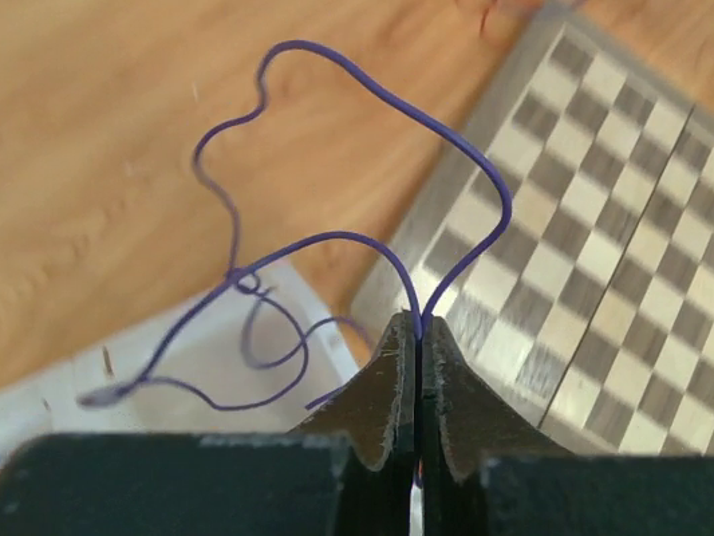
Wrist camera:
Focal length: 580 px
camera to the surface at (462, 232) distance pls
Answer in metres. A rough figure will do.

0.37 meters

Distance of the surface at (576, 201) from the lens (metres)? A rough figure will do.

0.39 meters

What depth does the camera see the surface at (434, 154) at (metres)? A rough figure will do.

0.41 meters

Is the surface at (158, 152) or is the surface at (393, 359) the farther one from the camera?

the surface at (158, 152)

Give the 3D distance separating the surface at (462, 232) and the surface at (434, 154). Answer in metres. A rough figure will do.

0.07 meters

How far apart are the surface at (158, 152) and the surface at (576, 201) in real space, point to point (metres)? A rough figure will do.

0.28 meters

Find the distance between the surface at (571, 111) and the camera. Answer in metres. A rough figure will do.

0.40 meters

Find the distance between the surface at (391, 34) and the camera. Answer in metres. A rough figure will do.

0.42 meters

